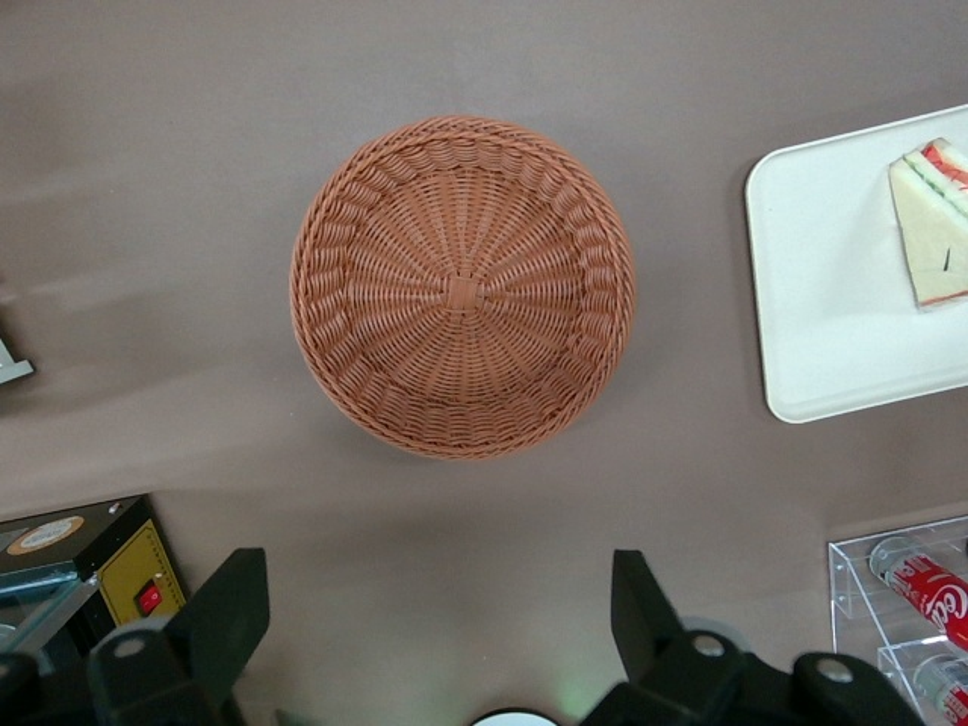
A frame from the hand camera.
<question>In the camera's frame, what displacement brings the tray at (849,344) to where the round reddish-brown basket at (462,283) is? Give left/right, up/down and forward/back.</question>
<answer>Left 378mm, up 53mm and back 38mm.</answer>
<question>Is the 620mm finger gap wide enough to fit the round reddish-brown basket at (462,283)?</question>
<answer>Yes.</answer>
